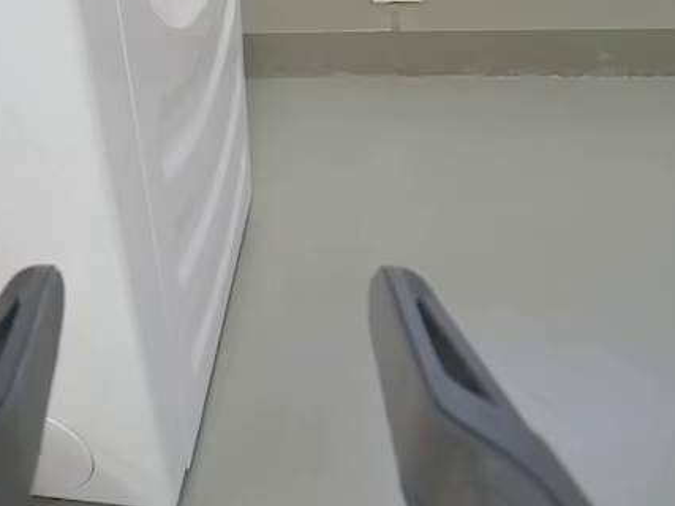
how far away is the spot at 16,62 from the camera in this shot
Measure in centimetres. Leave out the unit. 35.0
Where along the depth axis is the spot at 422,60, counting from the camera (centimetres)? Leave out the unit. 120.6
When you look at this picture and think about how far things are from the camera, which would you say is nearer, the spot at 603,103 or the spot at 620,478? spot at 620,478
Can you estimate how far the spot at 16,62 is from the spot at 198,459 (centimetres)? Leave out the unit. 40.7
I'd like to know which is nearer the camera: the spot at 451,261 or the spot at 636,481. spot at 636,481
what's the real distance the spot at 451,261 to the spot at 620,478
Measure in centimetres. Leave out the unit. 28.5
